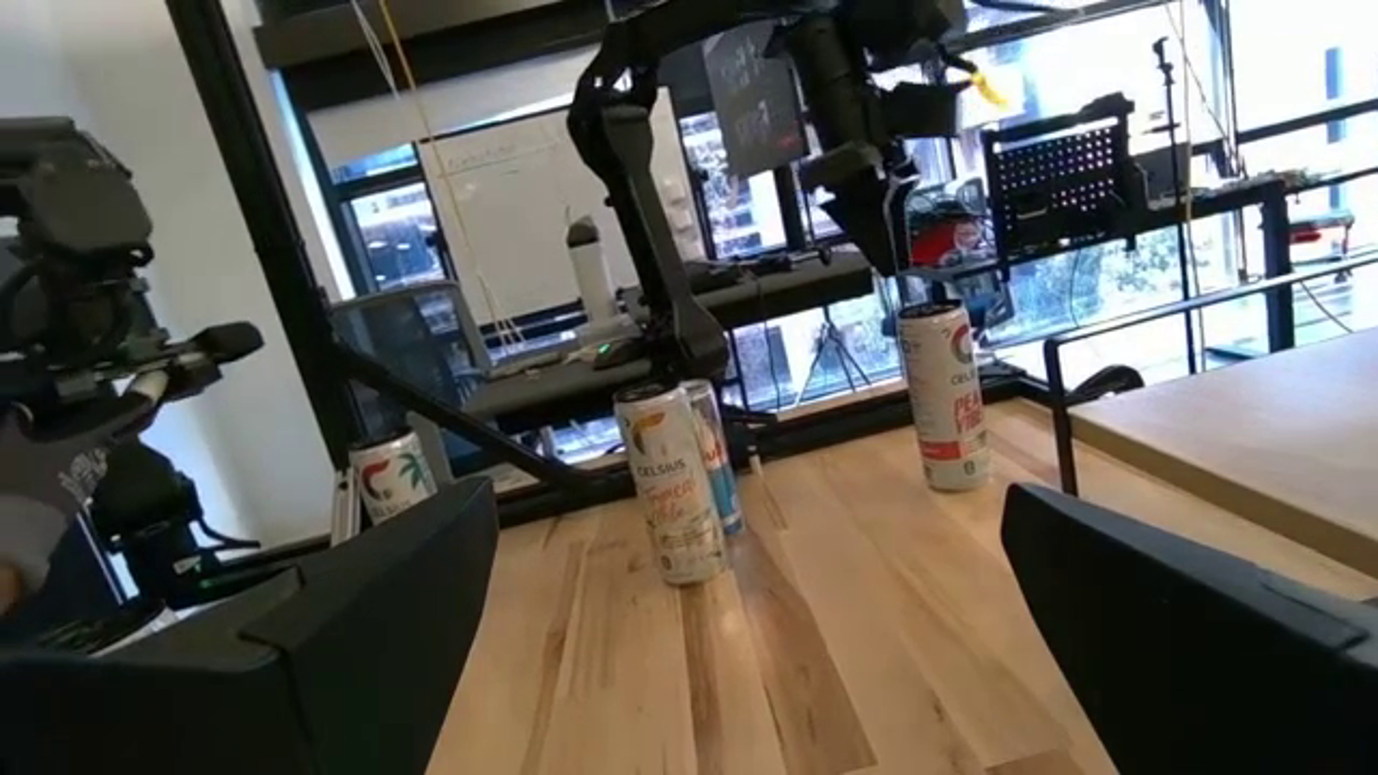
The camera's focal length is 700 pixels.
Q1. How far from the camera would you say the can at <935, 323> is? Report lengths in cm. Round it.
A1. 56 centimeters

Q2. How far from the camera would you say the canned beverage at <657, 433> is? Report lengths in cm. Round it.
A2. 52 centimeters

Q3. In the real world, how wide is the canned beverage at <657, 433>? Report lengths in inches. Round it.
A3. 2 inches

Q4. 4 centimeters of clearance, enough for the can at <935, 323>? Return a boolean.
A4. False

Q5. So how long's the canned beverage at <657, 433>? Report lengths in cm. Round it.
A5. 16 centimeters

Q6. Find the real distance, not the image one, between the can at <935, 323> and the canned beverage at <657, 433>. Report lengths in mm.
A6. 239 millimeters

